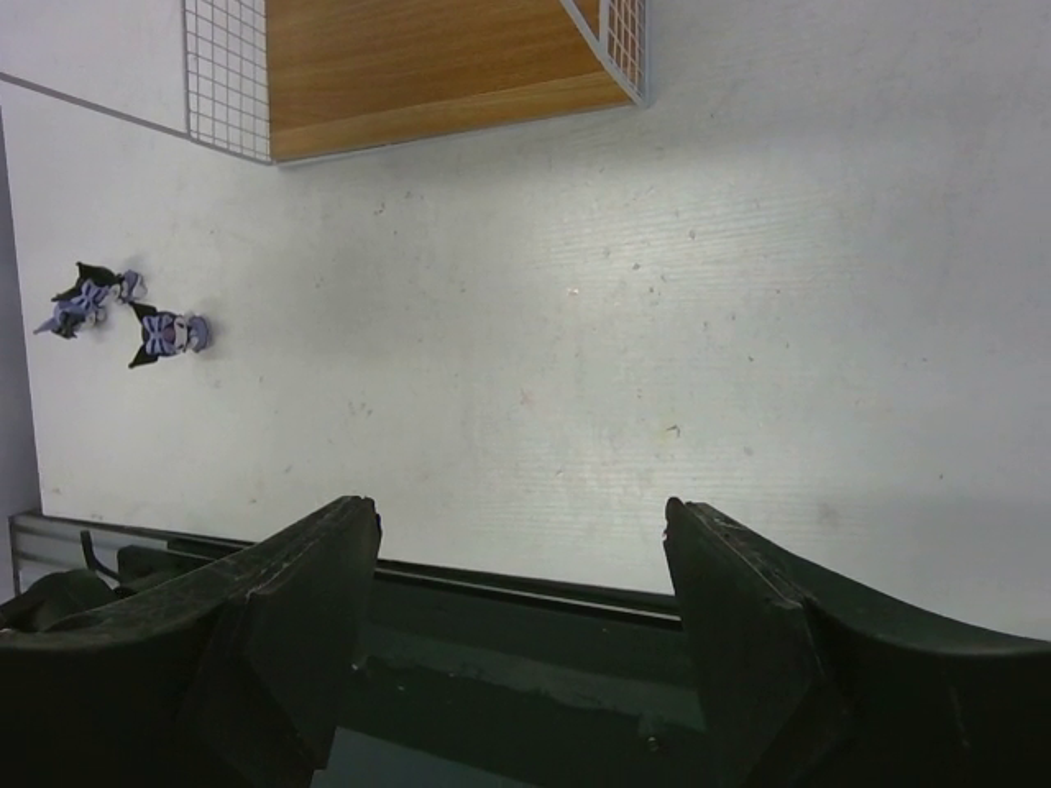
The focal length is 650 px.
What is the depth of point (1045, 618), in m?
0.32
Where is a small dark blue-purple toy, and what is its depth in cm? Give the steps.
Location: (169, 335)
Edges: (142, 335), (211, 337)
Size in pixels = √((211 - 142)² + (337 - 335)²) = 69 px
Actual size ≈ 5.5 cm
Depth = focal length · actual size / size in pixels = 650 · 5.5 / 69 = 51.8 cm
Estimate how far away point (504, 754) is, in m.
0.47
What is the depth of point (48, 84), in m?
0.62
